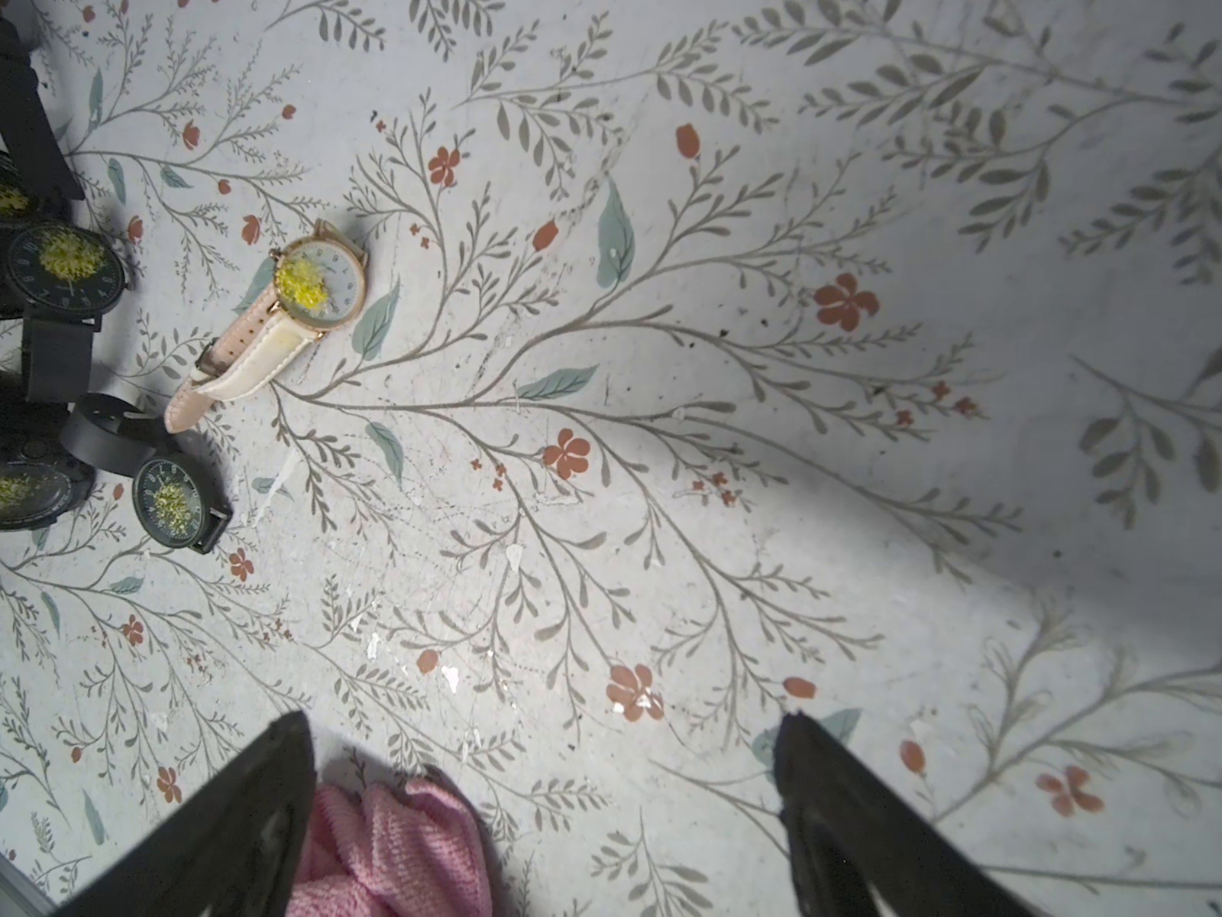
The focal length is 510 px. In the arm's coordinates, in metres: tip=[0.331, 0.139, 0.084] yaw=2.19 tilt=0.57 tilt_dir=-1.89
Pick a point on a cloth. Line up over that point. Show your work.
Cloth: pixel (389, 849)
Spot straight below the gripper: (639, 614)
Offset right in the picture ≈ -0.086 m
Offset up in the picture ≈ -0.084 m
Picture right, in the arm's axes = (cos(yaw), sin(yaw)) = (cos(2.19), sin(2.19)) = (-0.580, 0.814)
Picture up, in the arm's axes = (-sin(yaw), cos(yaw)) = (-0.814, -0.580)
Move = offset right * picture right + offset up * picture up = -0.086 * (-0.580, 0.814) + (-0.084) * (-0.814, -0.580) = (0.118, -0.021) m
Target = tip + move = (0.331, 0.139) + (0.118, -0.021) = (0.449, 0.118) m
Length of the move = sqrt(0.118^2 + (-0.021)^2) = 0.120 m
Lined up before the move (within 0.02 m)? 0.120 >= 0.02, so no
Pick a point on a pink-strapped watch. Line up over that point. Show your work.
Pink-strapped watch: pixel (318, 285)
Spot straight below the gripper: (639, 614)
Offset right in the picture ≈ -0.115 m
Offset up in the picture ≈ 0.104 m
Picture right, in the arm's axes = (cos(yaw), sin(yaw)) = (cos(2.19), sin(2.19)) = (-0.580, 0.814)
Picture up, in the arm's axes = (-sin(yaw), cos(yaw)) = (-0.814, -0.580)
Move = offset right * picture right + offset up * picture up = -0.115 * (-0.580, 0.814) + 0.104 * (-0.814, -0.580) = (-0.018, -0.154) m
Target = tip + move = (0.331, 0.139) + (-0.018, -0.154) = (0.313, -0.015) m
Length of the move = sqrt((-0.018)^2 + (-0.154)^2) = 0.155 m
Lined up before the move (within 0.02 m)? 0.155 >= 0.02, so no
